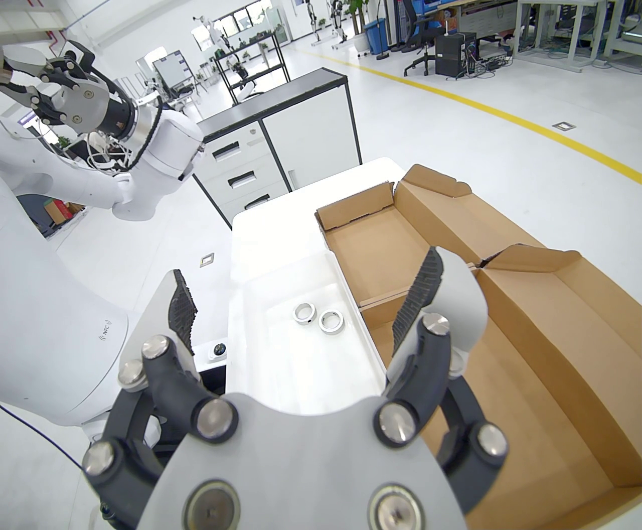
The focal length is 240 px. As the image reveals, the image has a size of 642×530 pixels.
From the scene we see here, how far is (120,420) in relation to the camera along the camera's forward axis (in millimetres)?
68

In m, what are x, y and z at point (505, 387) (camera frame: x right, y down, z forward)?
(0.282, 0.189, 0.324)

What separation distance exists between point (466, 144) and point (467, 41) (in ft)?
5.814

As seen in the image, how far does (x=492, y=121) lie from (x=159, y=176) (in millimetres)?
2648

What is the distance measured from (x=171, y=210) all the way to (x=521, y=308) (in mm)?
3229

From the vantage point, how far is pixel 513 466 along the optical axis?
0.265 meters

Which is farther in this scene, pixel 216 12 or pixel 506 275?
pixel 216 12

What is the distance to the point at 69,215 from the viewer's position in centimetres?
336.8

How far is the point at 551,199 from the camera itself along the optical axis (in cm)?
131.0

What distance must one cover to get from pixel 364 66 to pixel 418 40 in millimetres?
1222

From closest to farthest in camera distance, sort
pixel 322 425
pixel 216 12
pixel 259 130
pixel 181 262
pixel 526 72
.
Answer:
pixel 322 425 → pixel 259 130 → pixel 181 262 → pixel 526 72 → pixel 216 12

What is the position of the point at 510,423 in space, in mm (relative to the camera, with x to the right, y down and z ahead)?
(269, 223, 295)

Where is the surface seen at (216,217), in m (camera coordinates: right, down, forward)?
(-0.903, -0.370, 2.367)

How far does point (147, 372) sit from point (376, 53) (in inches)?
230.08

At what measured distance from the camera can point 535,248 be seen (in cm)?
39.1

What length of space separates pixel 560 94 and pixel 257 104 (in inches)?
110.55

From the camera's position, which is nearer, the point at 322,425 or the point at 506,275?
the point at 322,425

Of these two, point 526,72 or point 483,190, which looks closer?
point 483,190

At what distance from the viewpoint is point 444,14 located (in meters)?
3.088

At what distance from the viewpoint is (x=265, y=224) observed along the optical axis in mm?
801

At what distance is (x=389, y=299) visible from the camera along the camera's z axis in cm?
40.1

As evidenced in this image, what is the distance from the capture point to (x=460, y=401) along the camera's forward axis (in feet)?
0.232

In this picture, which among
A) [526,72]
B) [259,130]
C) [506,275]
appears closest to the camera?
[506,275]
